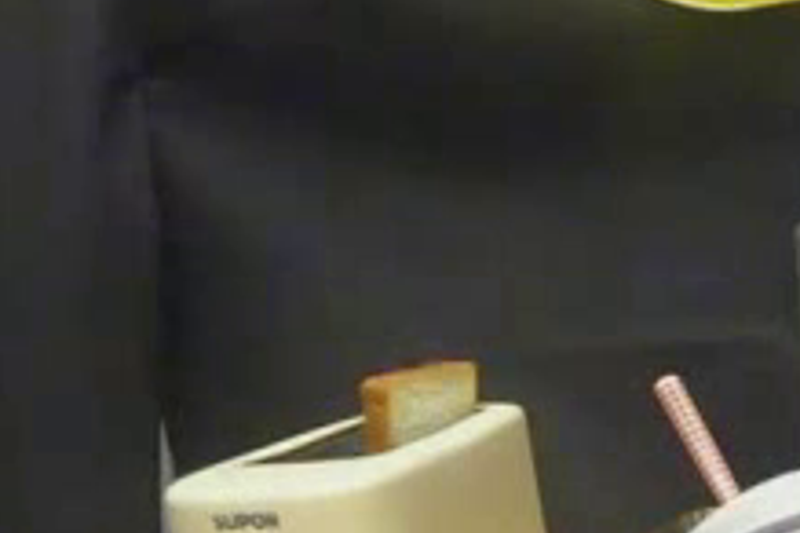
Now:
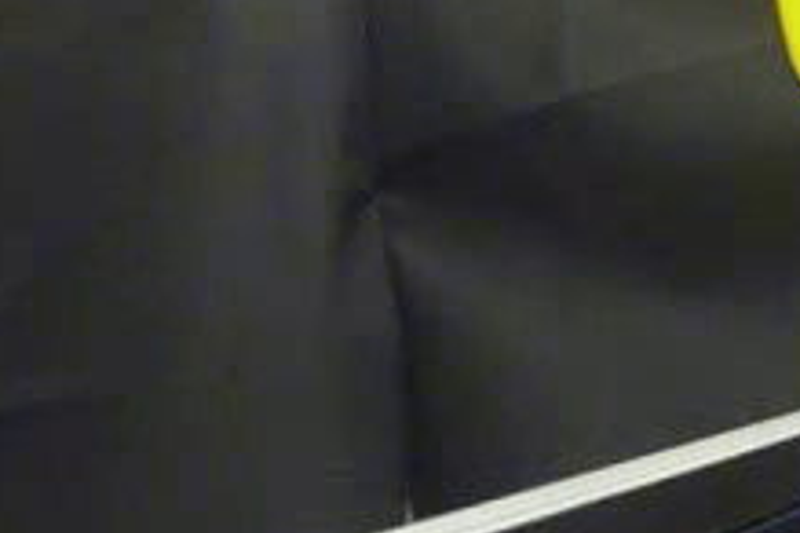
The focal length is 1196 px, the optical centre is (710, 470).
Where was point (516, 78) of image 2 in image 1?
out of view
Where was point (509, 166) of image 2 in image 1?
[286, 47]
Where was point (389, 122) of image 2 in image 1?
out of view
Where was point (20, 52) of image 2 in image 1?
out of view
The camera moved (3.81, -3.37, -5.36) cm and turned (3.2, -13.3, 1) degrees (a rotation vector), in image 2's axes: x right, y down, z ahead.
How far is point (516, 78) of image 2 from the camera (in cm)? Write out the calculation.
Match in image 1: out of view, so can't triangulate
Depth by eye ≈ 100.9 cm
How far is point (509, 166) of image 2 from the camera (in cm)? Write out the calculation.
Match in image 1: (286, 47)
Lens distortion: too large to triangulate
Depth by eye ≈ 102.2 cm
